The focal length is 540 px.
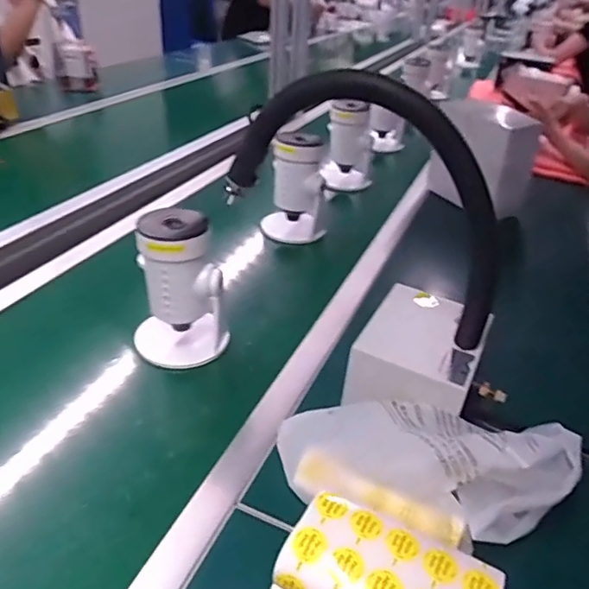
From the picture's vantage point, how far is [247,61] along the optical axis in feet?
7.417

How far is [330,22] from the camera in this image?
100.94 inches

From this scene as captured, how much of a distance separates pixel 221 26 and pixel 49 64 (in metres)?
1.145

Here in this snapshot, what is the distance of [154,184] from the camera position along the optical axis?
0.847 m

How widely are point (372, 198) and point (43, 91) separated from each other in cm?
119.8

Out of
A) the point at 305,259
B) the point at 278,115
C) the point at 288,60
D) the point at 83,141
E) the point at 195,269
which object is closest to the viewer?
the point at 278,115

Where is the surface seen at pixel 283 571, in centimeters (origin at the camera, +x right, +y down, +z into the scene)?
(-0.9, 21.9, 42.6)

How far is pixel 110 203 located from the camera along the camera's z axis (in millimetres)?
852

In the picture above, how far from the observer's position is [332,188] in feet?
4.013

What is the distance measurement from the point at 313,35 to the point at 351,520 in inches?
100.66

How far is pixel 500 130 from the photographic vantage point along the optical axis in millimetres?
988

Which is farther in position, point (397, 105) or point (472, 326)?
point (472, 326)

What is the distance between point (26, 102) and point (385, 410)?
167.3cm

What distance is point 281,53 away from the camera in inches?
55.61

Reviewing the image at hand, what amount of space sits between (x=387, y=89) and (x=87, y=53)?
1356mm

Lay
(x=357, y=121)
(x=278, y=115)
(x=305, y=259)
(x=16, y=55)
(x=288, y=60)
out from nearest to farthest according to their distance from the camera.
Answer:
(x=278, y=115), (x=305, y=259), (x=357, y=121), (x=288, y=60), (x=16, y=55)

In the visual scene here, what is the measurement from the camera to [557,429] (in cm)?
54.7

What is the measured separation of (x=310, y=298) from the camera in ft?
3.348

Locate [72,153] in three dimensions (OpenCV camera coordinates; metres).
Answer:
(-0.792, -0.503, 1.912)

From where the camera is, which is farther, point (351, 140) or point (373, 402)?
point (351, 140)

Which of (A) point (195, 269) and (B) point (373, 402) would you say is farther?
(A) point (195, 269)

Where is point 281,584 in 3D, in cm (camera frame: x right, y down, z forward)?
(-1.0, 23.1, 42.8)

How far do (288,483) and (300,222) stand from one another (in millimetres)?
548
